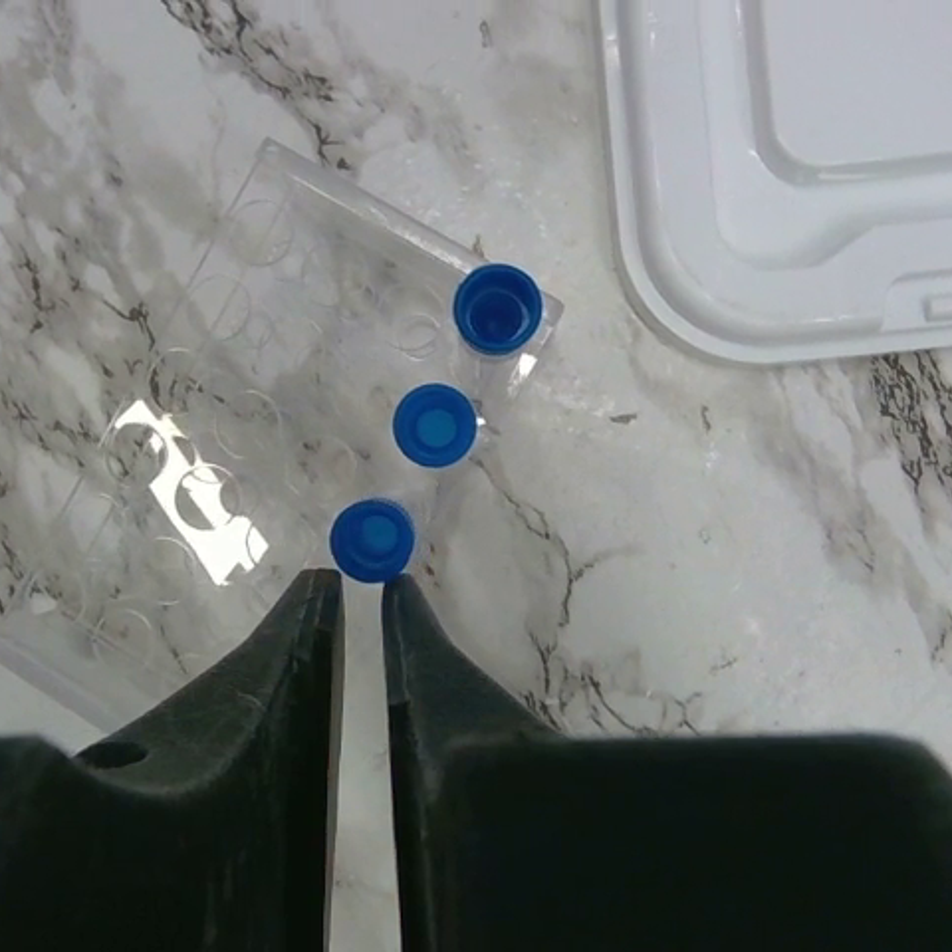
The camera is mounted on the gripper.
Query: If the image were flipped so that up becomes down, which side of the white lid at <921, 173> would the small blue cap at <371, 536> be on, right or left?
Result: left
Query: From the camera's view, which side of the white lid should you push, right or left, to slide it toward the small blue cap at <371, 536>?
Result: right
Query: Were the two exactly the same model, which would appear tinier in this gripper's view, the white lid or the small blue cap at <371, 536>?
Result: the white lid
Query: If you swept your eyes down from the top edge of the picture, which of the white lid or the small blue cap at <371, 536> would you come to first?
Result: the white lid
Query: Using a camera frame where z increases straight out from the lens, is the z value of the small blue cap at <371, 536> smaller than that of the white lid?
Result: yes
